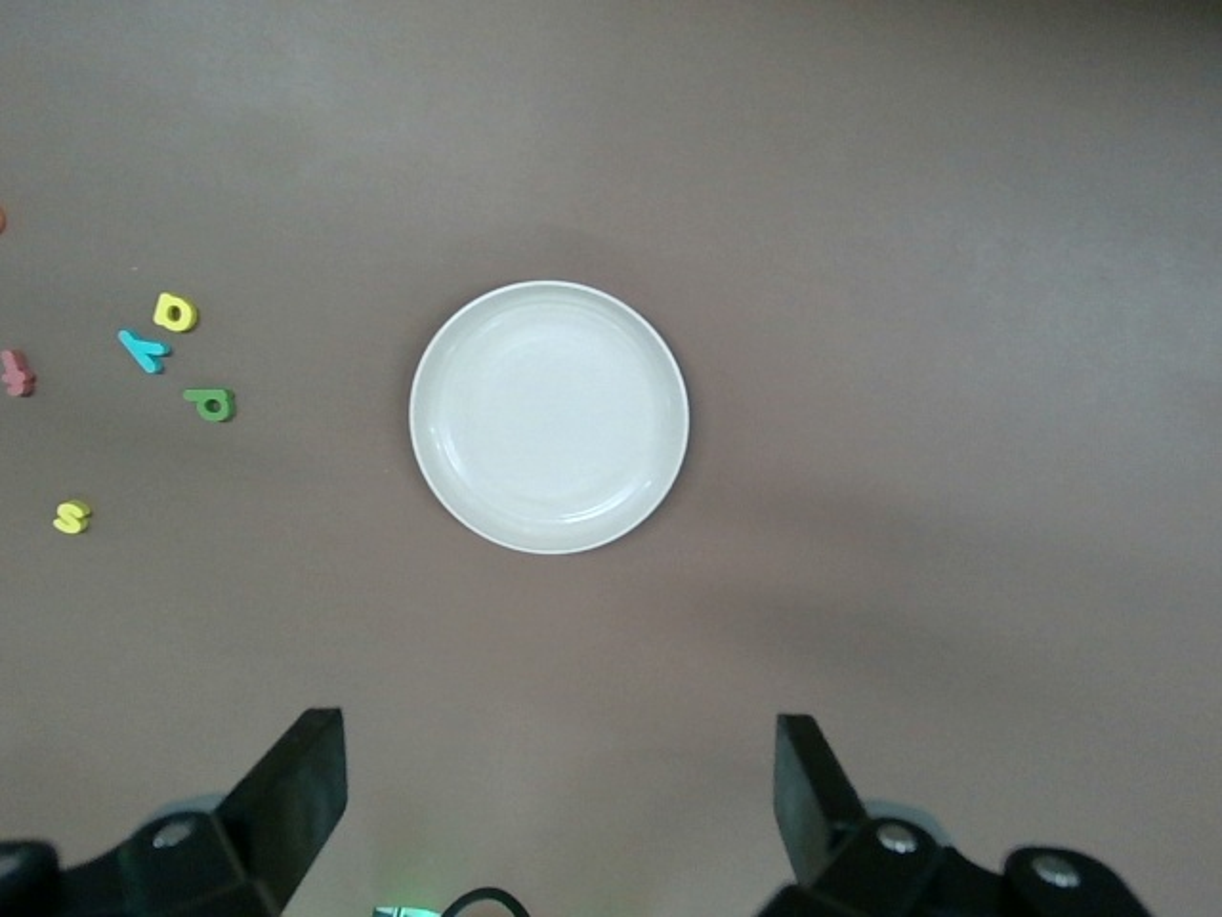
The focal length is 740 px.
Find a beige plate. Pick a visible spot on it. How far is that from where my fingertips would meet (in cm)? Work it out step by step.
Where the fingertips would meet: pixel (567, 730), depth ~ 16.4 cm
Beige plate: pixel (548, 419), depth ~ 54.9 cm
Forward = object depth - fingertip depth = 54.9 - 16.4 = 38.5 cm
Right of the fingertips ~ -3.9 cm
Down from the fingertips ~ -9.1 cm
Distance = sqrt(forward**2 + right**2 + down**2) = sqrt(38.5**2 + (-3.9)**2 + (-9.1)**2) = 39.8 cm
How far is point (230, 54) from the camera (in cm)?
49.5
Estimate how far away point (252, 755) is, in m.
0.625
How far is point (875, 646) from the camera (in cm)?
59.1
